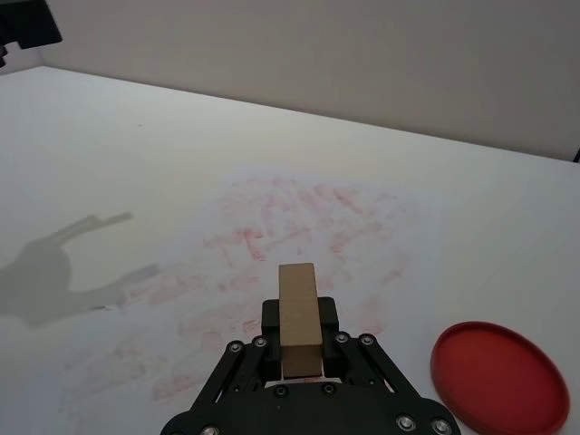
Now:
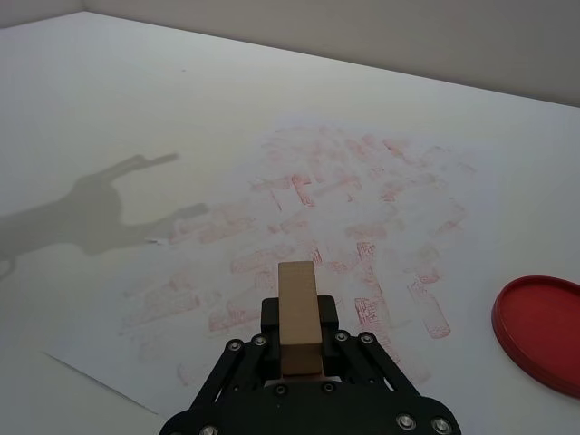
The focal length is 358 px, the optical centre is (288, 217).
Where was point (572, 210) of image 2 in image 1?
[504, 252]
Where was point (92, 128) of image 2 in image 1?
[45, 187]
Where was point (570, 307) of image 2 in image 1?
[502, 351]
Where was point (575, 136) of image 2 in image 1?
[506, 179]
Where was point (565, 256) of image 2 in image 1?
[498, 299]
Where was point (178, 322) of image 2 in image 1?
[122, 394]
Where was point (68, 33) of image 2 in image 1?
[27, 88]
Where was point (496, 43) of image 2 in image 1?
[431, 95]
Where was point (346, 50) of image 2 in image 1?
[299, 102]
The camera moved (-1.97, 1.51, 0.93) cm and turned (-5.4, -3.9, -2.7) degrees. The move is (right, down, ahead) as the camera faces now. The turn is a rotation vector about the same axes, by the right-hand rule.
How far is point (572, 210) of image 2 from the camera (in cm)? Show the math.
Same point in image 1: (504, 252)
Lens distortion: small
Corrected for the turn = (504, 252) rotated by (5.4, 3.9, 2.7) degrees = (536, 230)
Shift in x = 536 - 572 = -36 px
Pixels from centre = 536 - 288 = 248 px
Depth = (focal length × move right - pixels from centre × move ahead) / shift = (358 × (-1.97) - 248 × 0.93) / (-36) = (-705.26 - 230.64) / (-36) = -935.9 / (-36) = 26.0 cm
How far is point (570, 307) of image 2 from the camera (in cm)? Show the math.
Same point in image 1: (502, 351)
Lens distortion: small
Corrected for the turn = (502, 351) rotated by (5.4, 3.9, 2.7) degrees = (523, 329)
Shift in x = 523 - 570 = -47 px
Pixels from centre = 523 - 288 = 235 px
Depth = (focal length × move right - pixels from centre × move ahead) / shift = (358 × (-1.97) - 235 × 0.93) / (-47) = (-705.26 - 218.55) / (-47) = -923.81 / (-47) = 19.7 cm
